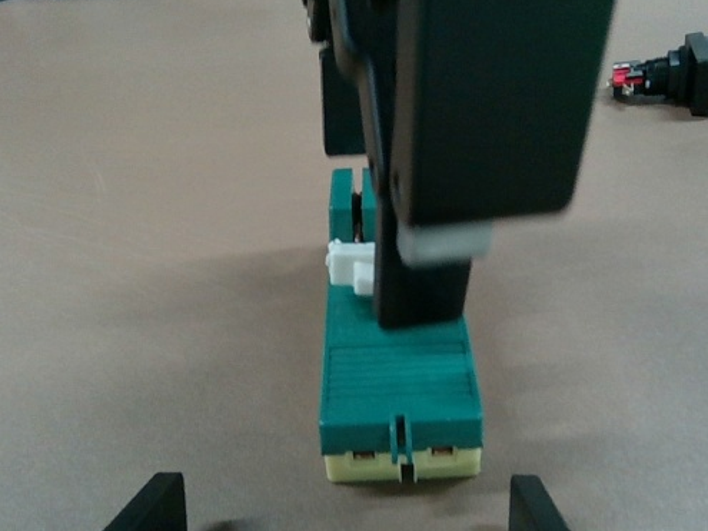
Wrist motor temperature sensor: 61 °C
Q: Looking at this photo, would you say the spot at <349, 262> is nearer to the camera than the surface at <557, 255>? Return a boolean.
A: True
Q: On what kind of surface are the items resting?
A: A plain, flat, brownish-grey surface
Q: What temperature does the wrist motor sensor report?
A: The wrist motor sensor reports a temperature of 61 °C.
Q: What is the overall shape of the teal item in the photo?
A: It is a long, roughly rectangular block.
Q: What's the depth of the surface at <188, 246> in this frame?
A: Approximately 26.0 cm
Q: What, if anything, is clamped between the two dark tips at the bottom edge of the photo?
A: Nothing
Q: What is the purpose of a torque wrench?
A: A torque wrench is used to tighten a fastener to a specified torque.
Q: how far the spot at <349, 262> from the surface at <498, 0>
A: Approximately 8.9 cm
